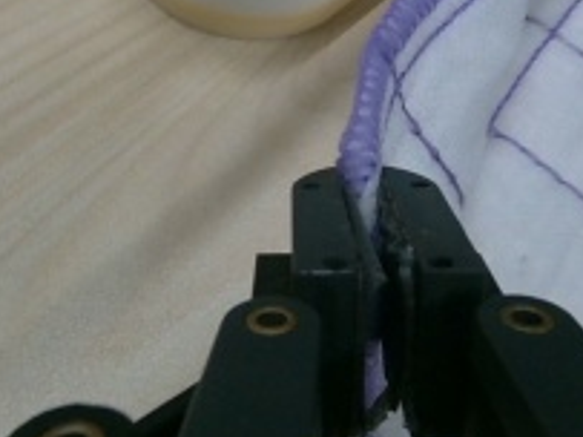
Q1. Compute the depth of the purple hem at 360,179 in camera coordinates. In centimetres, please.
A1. 10.7 centimetres

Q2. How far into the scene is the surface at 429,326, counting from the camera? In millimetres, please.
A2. 77 millimetres

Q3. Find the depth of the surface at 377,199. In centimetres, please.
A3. 10.3 centimetres

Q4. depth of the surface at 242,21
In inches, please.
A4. 6.2 inches

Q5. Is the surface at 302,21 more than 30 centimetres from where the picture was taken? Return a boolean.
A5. False

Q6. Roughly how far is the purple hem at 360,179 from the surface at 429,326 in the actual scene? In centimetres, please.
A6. 3.7 centimetres

